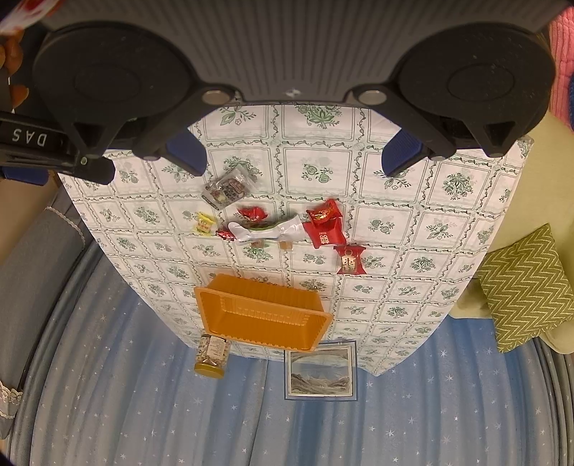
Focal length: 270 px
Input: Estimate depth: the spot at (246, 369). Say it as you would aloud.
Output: Ninety-seven centimetres.
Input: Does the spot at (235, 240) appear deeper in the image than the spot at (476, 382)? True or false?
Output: False.
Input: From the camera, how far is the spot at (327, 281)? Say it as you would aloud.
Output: Fifty-one centimetres.
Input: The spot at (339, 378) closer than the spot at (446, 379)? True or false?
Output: True.
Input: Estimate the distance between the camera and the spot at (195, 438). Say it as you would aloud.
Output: Seventy-three centimetres.
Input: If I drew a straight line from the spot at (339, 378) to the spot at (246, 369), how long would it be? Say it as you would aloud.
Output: Forty-six centimetres.
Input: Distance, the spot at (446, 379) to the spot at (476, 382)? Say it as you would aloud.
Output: Twenty centimetres.
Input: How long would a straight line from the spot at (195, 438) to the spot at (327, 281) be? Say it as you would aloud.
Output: Eighty-one centimetres.
